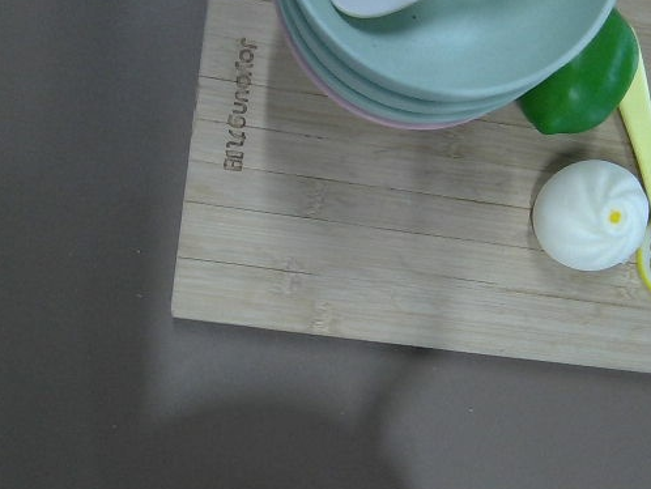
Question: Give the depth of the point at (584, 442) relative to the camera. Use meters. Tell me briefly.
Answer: Looking through the camera, the point at (584, 442) is about 0.372 meters away.

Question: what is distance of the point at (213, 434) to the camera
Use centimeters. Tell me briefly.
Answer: The point at (213, 434) appears at a camera distance of 34.9 centimeters.

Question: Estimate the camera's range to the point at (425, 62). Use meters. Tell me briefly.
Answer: The z-distance from the camera to the point at (425, 62) is 0.271 meters.

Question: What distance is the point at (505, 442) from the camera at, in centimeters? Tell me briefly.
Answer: In this image, the depth of the point at (505, 442) is roughly 36.7 centimeters.

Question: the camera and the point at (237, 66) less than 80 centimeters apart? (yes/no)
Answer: yes

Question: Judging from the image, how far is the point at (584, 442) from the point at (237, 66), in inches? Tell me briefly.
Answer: The 3D distance between the point at (584, 442) and the point at (237, 66) comes to 11.9 inches.

